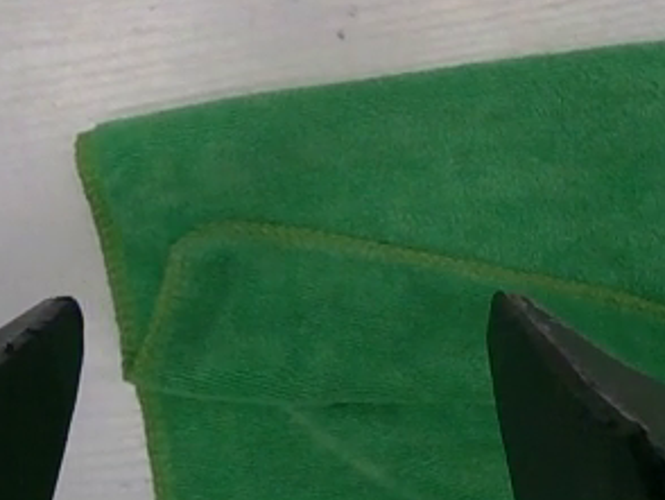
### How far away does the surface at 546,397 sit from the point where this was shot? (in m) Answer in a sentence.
It's roughly 0.116 meters from the lens.

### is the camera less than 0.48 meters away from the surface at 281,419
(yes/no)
Yes

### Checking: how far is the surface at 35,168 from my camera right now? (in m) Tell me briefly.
Roughly 0.258 meters.

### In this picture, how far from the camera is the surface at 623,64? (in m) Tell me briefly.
0.247 meters.

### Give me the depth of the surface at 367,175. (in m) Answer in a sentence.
I'd estimate 0.252 meters.

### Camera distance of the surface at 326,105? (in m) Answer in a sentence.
It's roughly 0.250 meters from the lens.

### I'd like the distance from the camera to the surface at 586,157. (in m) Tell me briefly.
Estimated at 0.250 meters.

